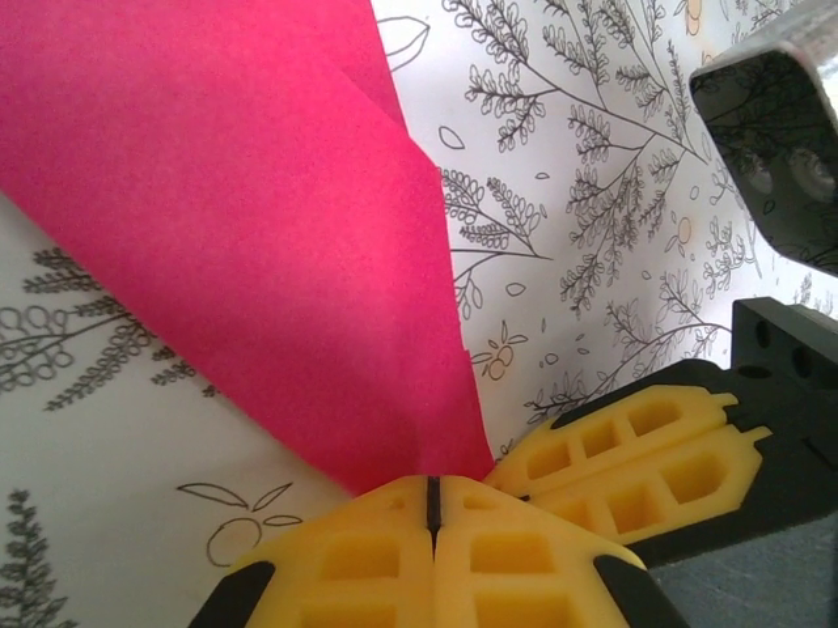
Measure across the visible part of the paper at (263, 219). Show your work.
Actual span ≈ 5.0 cm
Edges: (156, 333), (373, 104)
Apparent span = sqrt((373 - 156)^2 + (333 - 104)^2) = 315 px
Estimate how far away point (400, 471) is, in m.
0.097
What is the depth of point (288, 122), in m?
0.074
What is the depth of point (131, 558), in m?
0.072
